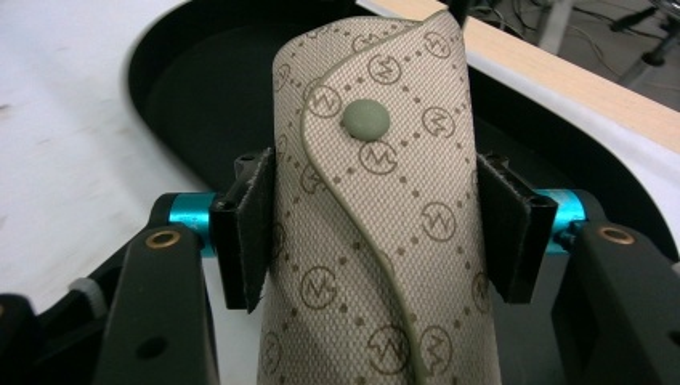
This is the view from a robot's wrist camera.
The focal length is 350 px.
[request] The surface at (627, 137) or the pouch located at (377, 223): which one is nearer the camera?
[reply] pouch located at (377, 223)
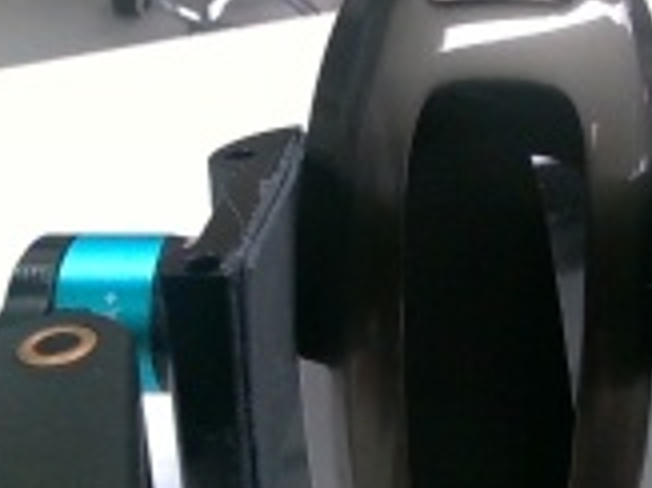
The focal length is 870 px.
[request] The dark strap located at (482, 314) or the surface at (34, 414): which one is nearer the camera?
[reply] surface at (34, 414)
